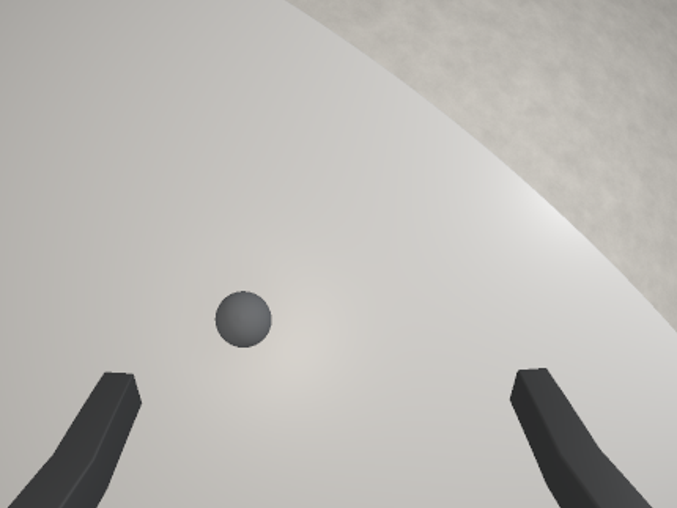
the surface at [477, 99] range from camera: 109.6 cm
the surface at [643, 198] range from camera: 109.8 cm
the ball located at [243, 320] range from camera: 31.5 cm
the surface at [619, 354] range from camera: 37.8 cm
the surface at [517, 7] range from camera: 117.7 cm
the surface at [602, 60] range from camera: 117.6 cm
